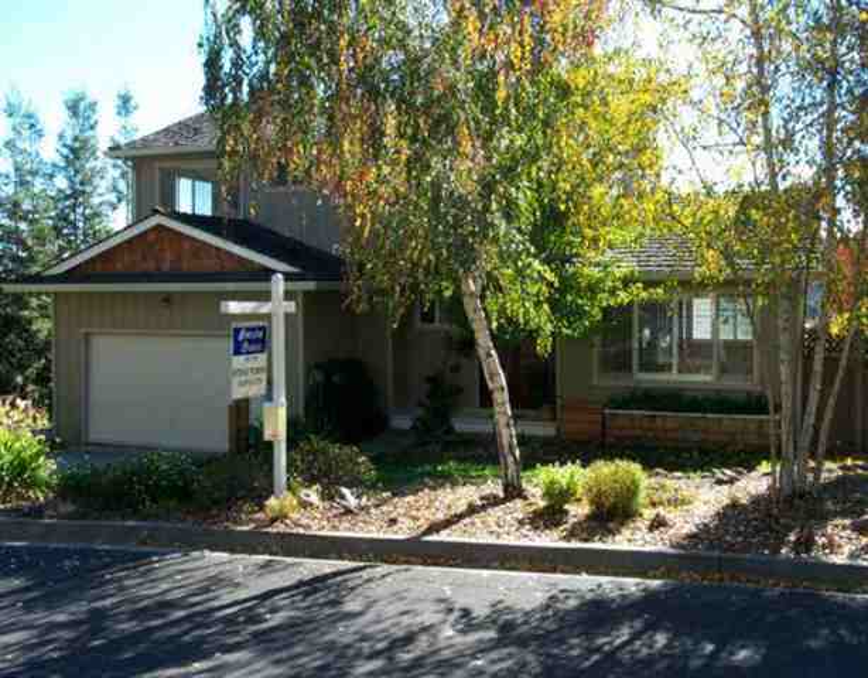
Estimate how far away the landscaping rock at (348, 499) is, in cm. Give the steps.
Edges: (337, 488), (360, 509)
Real size ≈ 32.8 cm
Size in pixels = √((360 − 337)² + (509 − 488)²) = 31 px
Focal length ≈ 920 px
Depth = focal length × real size ÷ size in pixels = 920 × 32.8 ÷ 31 = 973.4 cm
